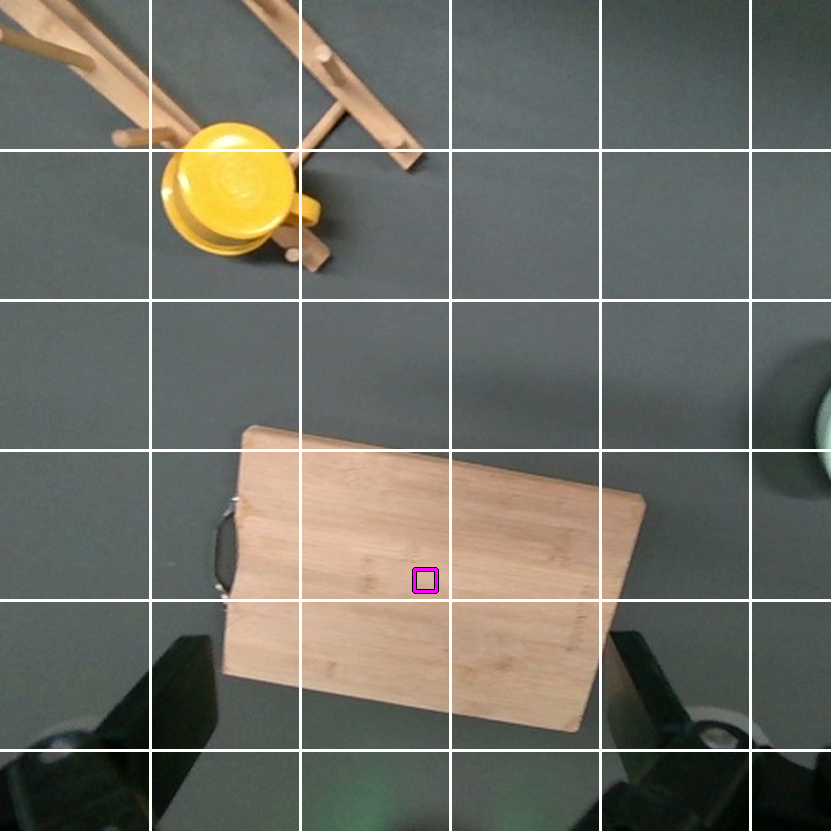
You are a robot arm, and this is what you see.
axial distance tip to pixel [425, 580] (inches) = 16
